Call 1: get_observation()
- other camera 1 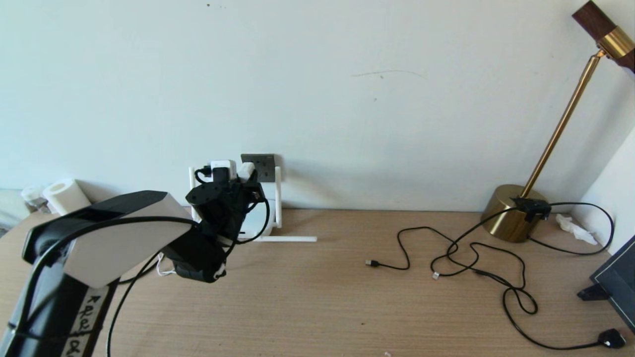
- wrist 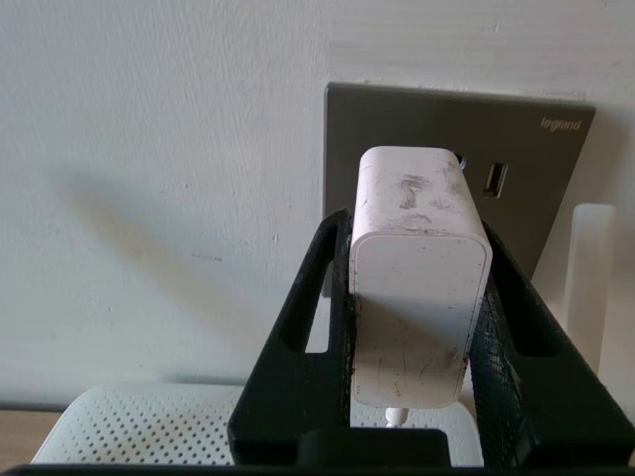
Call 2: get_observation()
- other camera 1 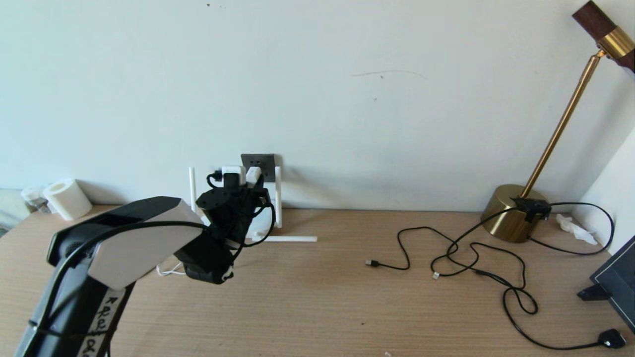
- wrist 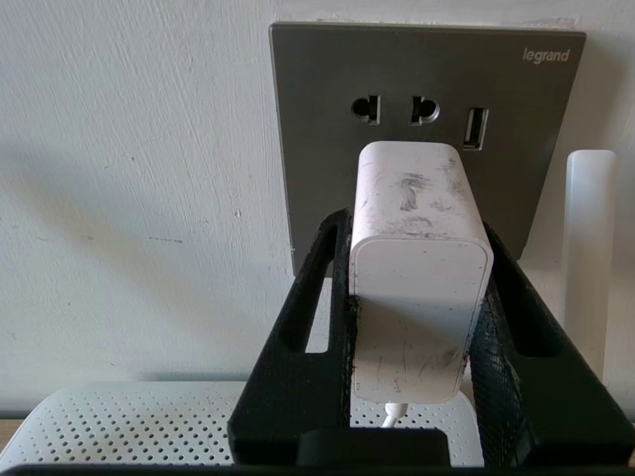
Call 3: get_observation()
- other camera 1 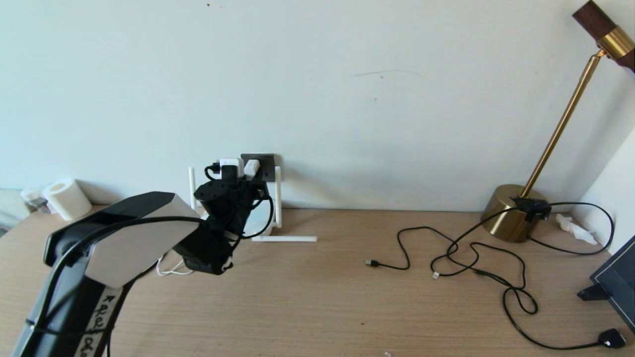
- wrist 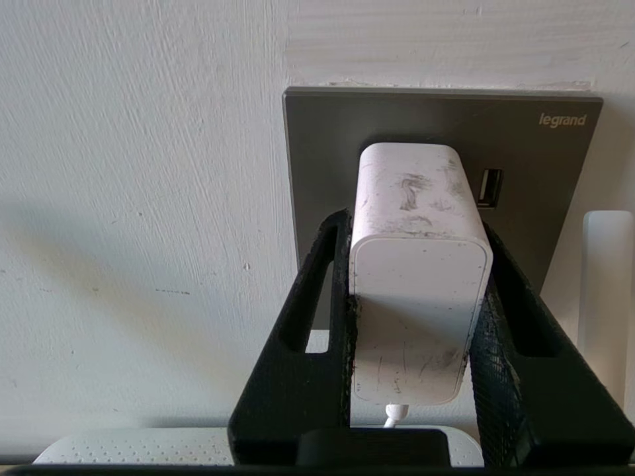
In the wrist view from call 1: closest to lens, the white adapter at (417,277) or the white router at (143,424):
The white adapter
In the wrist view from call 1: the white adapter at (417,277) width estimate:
0.03 m
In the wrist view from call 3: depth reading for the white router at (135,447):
0.20 m
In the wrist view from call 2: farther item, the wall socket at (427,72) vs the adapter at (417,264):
The wall socket
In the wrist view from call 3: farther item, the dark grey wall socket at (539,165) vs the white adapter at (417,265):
The dark grey wall socket
